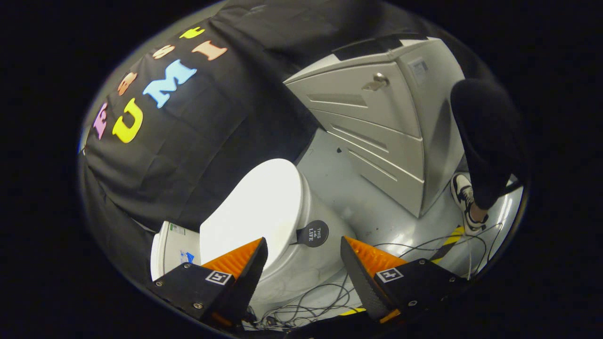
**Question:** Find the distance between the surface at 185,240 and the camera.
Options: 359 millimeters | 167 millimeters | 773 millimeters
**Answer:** 359 millimeters

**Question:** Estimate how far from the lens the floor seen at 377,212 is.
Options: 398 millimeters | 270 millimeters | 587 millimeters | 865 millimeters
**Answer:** 587 millimeters

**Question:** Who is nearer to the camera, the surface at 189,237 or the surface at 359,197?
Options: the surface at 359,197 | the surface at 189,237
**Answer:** the surface at 189,237

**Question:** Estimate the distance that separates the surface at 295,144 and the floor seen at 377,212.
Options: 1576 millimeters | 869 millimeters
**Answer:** 869 millimeters

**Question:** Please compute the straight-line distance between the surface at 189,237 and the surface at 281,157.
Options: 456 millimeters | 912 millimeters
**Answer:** 912 millimeters

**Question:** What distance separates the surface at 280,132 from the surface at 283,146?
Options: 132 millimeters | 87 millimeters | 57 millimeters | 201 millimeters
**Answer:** 132 millimeters

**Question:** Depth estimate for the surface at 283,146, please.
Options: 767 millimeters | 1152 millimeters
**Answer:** 1152 millimeters

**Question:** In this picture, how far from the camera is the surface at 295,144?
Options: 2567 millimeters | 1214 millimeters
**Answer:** 1214 millimeters

